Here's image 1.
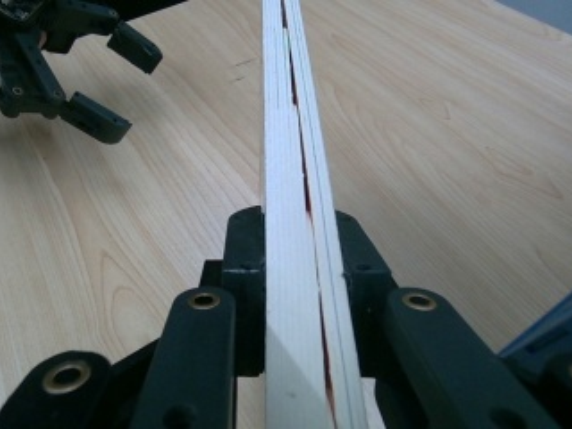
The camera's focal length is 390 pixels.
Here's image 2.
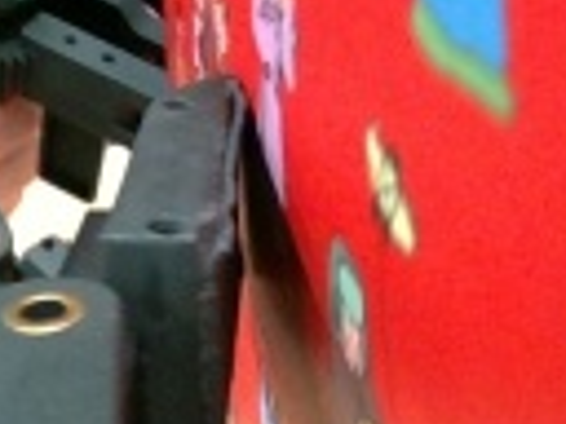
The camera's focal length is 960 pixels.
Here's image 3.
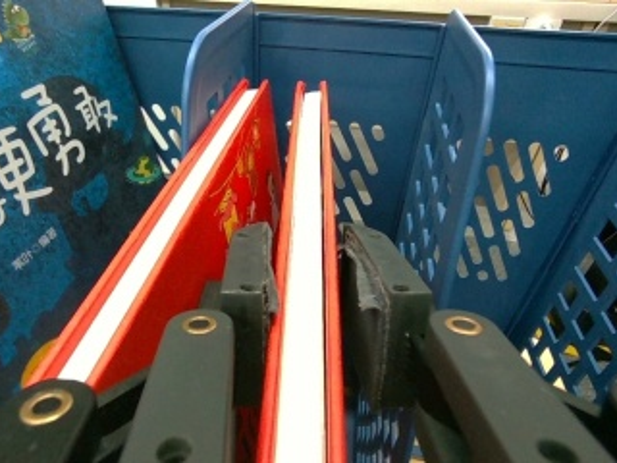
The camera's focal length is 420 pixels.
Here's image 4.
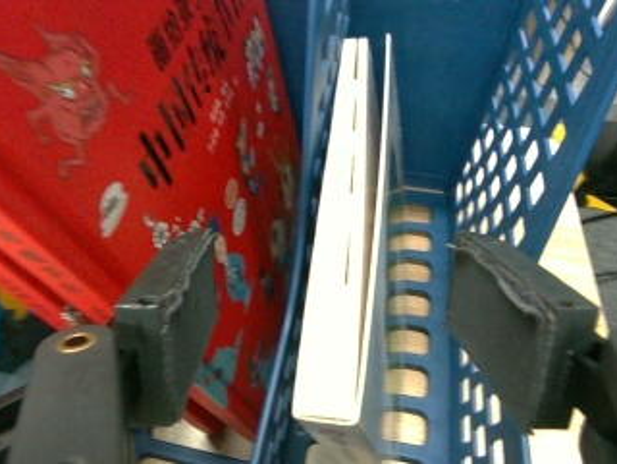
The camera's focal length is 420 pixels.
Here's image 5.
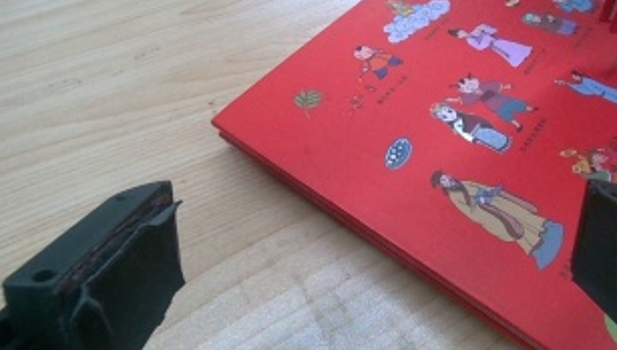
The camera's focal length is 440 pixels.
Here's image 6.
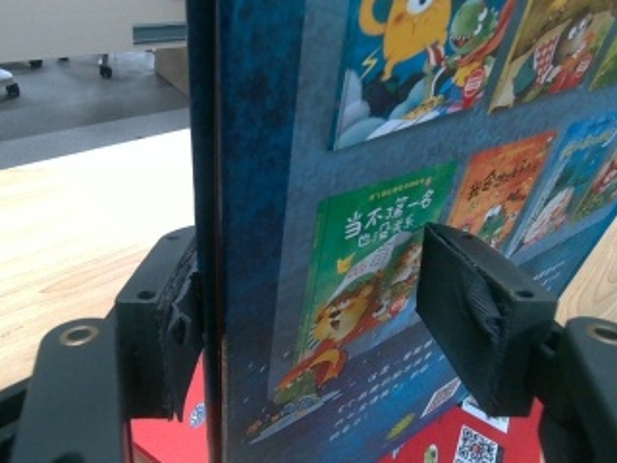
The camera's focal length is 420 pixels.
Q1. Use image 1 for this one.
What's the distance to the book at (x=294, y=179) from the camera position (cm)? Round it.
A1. 9 centimeters

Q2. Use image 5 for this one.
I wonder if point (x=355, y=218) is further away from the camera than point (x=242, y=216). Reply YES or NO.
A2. NO

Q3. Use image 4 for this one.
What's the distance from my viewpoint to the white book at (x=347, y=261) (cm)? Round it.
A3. 12 centimeters

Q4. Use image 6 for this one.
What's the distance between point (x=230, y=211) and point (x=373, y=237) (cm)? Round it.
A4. 4 centimeters

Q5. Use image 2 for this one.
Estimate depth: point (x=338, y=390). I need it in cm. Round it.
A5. 10 centimeters

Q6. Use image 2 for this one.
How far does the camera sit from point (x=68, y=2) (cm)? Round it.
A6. 24 centimeters

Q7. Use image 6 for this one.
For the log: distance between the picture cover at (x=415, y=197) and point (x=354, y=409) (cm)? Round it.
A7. 10 centimeters

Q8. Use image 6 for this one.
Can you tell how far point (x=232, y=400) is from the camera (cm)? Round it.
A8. 9 centimeters

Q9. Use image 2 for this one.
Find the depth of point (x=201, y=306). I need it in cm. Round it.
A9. 9 centimeters

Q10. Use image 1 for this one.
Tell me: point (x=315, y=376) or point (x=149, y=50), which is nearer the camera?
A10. point (x=315, y=376)

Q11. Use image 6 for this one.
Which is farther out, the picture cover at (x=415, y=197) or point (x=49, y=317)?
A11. point (x=49, y=317)

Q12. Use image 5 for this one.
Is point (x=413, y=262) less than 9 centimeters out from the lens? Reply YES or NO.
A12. NO

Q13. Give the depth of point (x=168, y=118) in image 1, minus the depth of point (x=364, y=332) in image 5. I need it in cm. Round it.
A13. 18 centimeters

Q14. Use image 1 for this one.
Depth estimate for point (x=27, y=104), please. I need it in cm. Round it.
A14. 22 centimeters

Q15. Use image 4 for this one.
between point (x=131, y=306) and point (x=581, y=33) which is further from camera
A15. point (x=581, y=33)

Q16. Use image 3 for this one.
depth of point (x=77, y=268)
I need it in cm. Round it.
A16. 17 centimeters

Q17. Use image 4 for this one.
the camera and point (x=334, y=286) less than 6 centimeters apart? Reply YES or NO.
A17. NO

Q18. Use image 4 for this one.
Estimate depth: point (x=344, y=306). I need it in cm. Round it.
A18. 11 centimeters

